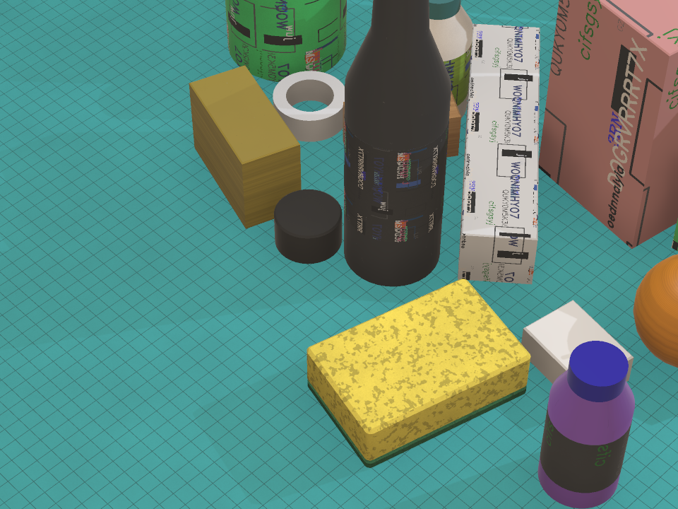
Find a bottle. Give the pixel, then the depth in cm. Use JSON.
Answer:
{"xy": [587, 427], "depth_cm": 84.8}

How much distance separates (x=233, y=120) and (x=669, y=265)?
282 millimetres

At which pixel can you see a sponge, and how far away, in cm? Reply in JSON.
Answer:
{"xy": [417, 372], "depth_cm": 91.9}

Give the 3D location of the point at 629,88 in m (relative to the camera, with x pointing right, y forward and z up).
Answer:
(0.169, 0.956, 0.097)

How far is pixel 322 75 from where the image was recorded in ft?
3.643

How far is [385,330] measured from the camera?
3.083 feet

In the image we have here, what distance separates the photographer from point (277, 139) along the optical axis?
101.1cm

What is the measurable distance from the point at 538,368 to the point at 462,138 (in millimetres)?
200

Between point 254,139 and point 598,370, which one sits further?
point 254,139

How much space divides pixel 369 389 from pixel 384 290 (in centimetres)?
10.9

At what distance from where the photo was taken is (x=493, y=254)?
99.2 cm

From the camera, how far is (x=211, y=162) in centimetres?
106.2

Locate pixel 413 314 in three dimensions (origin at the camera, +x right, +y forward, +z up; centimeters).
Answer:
(4.3, 94.8, -3.4)

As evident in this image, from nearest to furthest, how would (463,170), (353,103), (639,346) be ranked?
(353,103) → (639,346) → (463,170)

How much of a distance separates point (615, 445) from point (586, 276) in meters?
0.175

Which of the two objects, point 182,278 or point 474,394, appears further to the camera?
point 182,278

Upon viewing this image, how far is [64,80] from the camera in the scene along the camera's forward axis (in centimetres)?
113.5

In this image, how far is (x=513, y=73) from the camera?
3.539 feet

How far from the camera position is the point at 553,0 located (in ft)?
3.922
